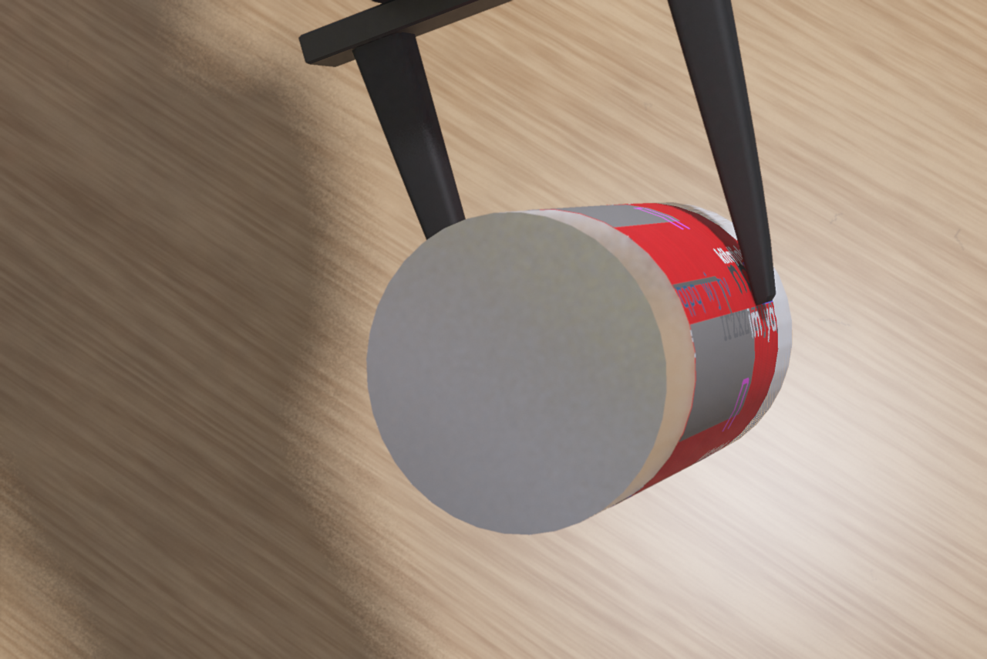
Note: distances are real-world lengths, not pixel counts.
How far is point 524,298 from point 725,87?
0.07 meters

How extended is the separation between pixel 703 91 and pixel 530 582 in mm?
264

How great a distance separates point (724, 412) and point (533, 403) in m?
0.04

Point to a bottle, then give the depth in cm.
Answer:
(570, 359), 28.4 cm

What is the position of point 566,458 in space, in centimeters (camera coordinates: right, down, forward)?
(1.1, 2.0, 28.6)

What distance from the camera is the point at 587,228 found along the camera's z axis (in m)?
0.29

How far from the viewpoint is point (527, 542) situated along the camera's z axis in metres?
0.57

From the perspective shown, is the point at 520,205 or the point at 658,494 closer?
the point at 658,494

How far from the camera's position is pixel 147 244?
0.61m

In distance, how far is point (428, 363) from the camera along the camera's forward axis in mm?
294

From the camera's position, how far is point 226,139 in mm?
623

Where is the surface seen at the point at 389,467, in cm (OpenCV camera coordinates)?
(-3.3, 4.3, 57.7)

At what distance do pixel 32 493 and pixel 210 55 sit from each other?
0.16 metres

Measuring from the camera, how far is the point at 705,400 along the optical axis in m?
0.30

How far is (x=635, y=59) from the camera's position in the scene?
633mm

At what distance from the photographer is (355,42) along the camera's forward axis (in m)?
0.35

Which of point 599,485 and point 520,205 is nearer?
point 599,485
